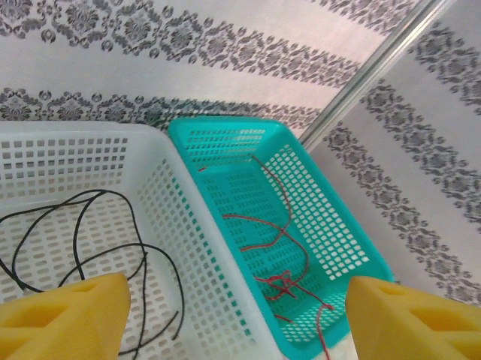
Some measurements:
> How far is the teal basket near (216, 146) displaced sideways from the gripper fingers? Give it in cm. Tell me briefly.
I'd say 4 cm left.
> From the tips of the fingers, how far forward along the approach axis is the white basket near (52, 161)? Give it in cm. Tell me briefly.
Still 25 cm.
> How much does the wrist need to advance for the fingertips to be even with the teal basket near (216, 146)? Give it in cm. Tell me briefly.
The teal basket near (216, 146): 42 cm.
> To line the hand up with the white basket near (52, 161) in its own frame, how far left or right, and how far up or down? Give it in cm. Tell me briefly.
It's 22 cm left and 6 cm down.
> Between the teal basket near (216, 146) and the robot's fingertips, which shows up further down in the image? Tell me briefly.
The robot's fingertips are further down in the image.
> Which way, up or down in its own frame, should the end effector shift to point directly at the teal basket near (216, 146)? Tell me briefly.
It's down in the gripper's frame.
